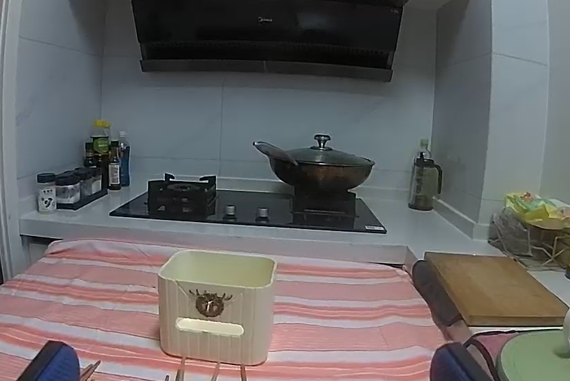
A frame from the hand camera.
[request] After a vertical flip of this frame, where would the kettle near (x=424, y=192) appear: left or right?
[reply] Right.
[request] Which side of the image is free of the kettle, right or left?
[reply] Left.
